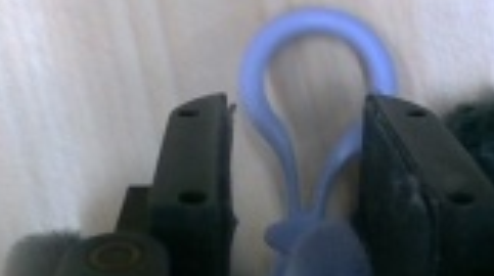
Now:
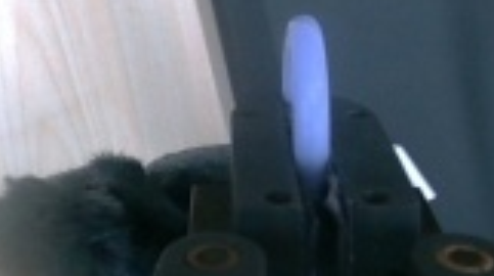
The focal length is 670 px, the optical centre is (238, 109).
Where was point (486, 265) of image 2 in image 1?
on the gripper
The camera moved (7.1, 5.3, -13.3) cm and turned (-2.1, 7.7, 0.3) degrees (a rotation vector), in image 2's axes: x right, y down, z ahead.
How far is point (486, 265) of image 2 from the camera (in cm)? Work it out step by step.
Match in image 1: it moves with the camera, so can't triangulate
Estimated depth ≈ 7.1 cm
